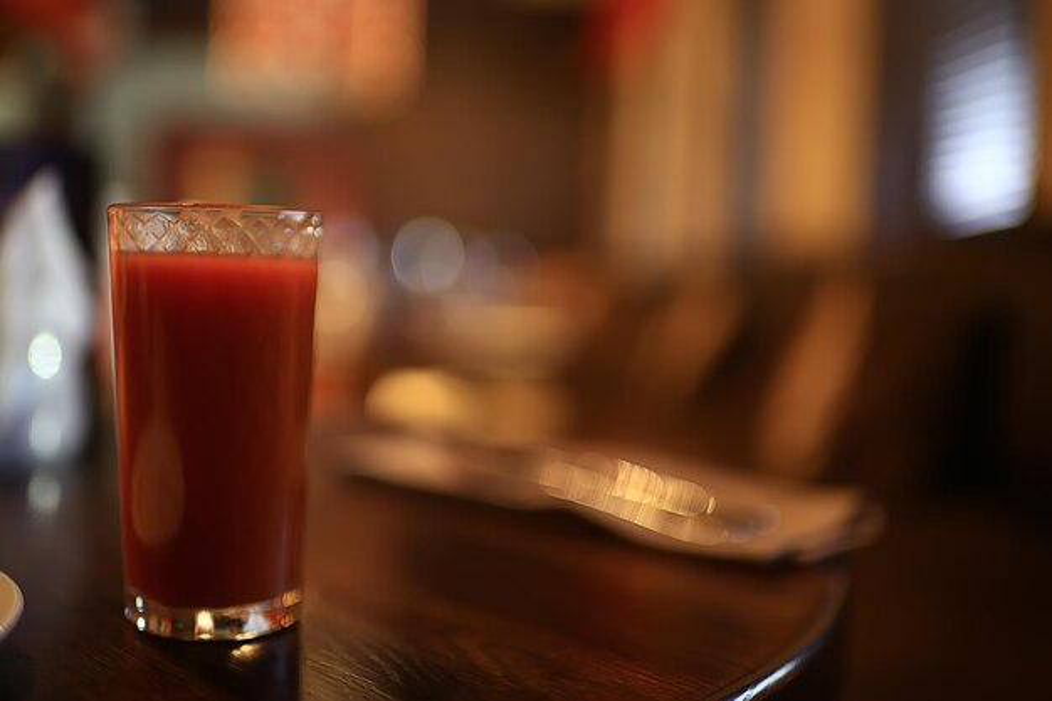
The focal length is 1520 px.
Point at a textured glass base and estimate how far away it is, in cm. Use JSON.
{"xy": [212, 617], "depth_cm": 46.0}
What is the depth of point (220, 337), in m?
0.463
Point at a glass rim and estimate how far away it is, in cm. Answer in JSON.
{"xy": [209, 209], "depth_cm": 45.8}
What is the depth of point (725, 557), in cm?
58.6
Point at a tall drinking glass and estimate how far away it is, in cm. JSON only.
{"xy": [212, 412], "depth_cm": 46.4}
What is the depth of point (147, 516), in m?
0.471
